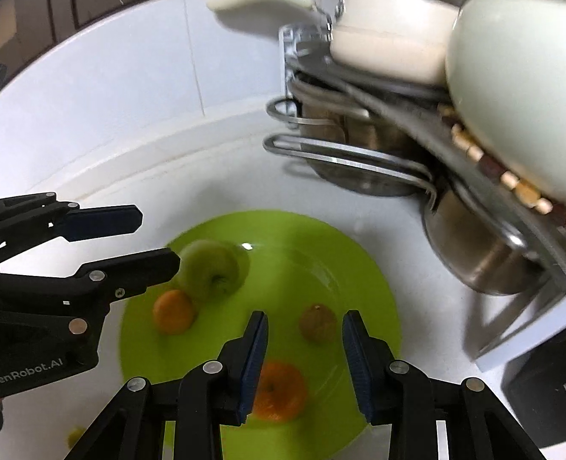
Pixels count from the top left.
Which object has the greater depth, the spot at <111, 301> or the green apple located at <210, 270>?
green apple located at <210, 270>

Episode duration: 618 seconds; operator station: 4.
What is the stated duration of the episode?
The stated duration of the episode is 618 seconds.

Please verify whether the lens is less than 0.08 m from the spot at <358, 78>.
No.

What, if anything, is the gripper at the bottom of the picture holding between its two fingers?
Nothing; it is open

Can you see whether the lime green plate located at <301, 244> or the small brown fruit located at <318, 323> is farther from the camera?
lime green plate

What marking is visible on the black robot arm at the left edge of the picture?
Pale lettering that includes "Robot.AI" is visible on the arm.

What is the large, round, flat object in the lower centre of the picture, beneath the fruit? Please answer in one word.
Plate

